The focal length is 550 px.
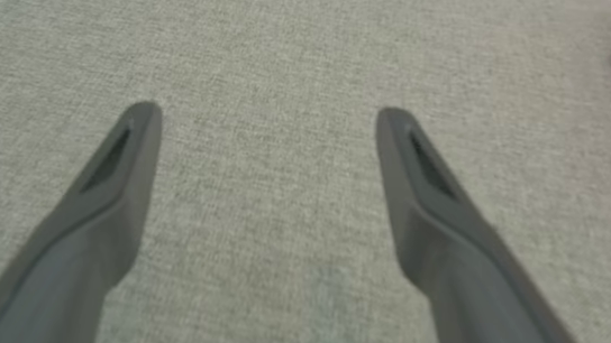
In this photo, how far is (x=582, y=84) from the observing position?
20.8 cm

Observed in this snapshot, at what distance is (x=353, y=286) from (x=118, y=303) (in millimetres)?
56

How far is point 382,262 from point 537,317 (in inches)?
2.95

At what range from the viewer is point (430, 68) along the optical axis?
0.663ft

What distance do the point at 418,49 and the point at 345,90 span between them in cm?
4.3

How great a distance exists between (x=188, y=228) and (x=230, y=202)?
1.4cm

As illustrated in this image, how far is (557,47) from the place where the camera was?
0.739 feet

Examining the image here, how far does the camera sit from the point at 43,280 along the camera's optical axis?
0.226ft

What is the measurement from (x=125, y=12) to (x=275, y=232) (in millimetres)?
114

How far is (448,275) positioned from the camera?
0.08m

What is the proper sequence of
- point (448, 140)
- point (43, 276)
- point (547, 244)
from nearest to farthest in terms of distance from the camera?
point (43, 276), point (547, 244), point (448, 140)

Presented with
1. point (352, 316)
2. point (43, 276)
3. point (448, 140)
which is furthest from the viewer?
point (448, 140)

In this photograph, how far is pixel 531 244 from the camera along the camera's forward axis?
0.513ft

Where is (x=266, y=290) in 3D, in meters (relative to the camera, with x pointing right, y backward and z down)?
(-0.010, -0.138, 0.028)

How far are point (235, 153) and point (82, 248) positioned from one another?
0.09m

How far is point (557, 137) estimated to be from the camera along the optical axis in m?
0.19

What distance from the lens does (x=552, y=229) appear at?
16.1 centimetres

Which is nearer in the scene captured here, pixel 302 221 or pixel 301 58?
pixel 302 221

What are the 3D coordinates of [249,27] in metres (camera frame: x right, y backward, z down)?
(-0.022, -0.206, -0.056)

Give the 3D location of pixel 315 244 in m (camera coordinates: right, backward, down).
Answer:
(0.002, -0.147, 0.019)

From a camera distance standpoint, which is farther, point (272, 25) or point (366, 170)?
point (272, 25)

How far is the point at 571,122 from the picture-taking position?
19.2 cm

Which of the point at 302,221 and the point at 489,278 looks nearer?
the point at 489,278
